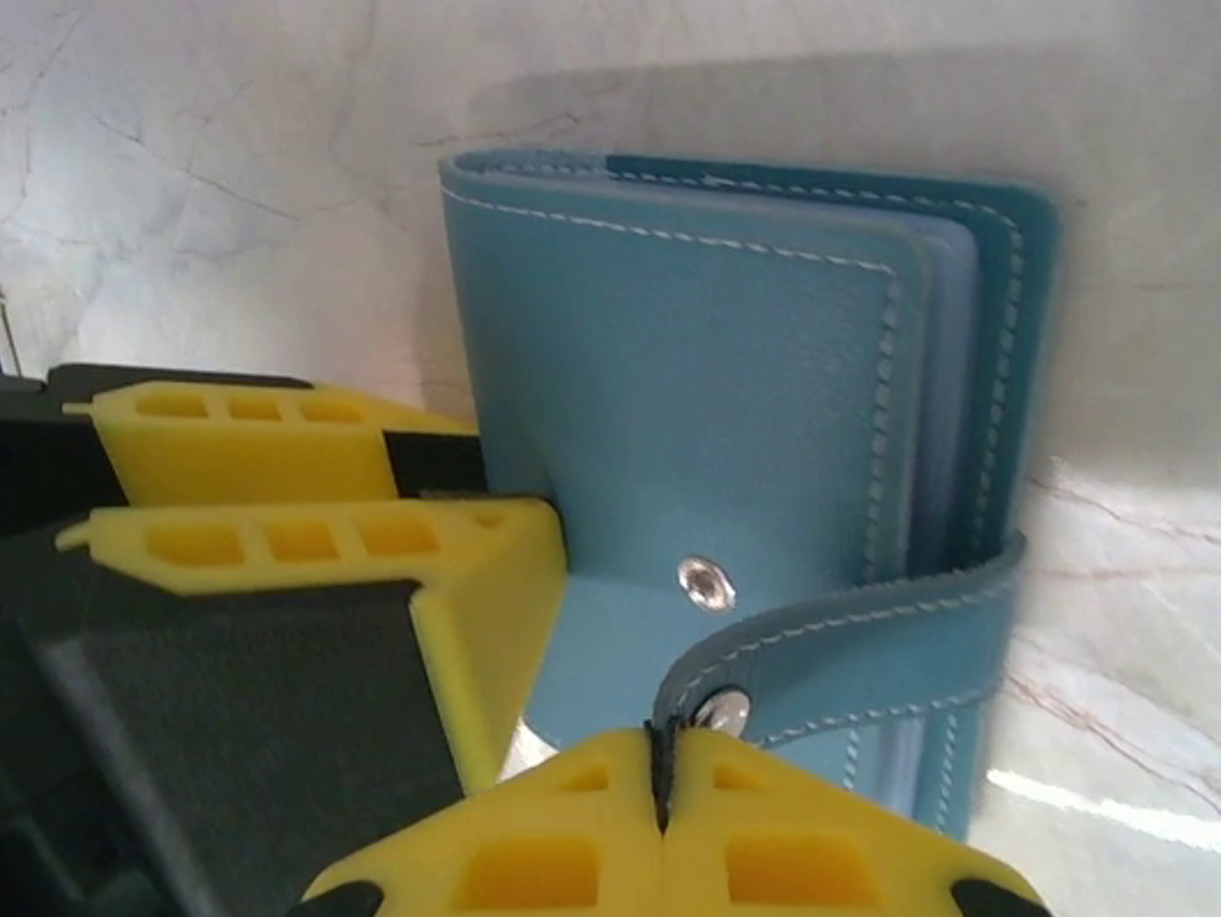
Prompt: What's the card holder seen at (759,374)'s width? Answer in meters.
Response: 0.077 meters

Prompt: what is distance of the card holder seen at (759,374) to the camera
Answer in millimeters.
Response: 106 millimeters

